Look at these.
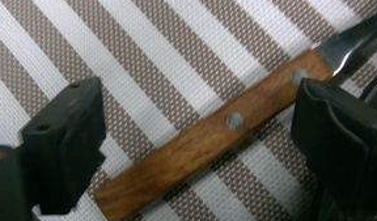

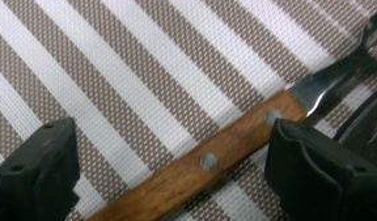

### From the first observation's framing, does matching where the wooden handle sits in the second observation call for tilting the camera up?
yes

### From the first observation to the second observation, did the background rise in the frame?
no

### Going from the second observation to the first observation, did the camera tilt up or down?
down

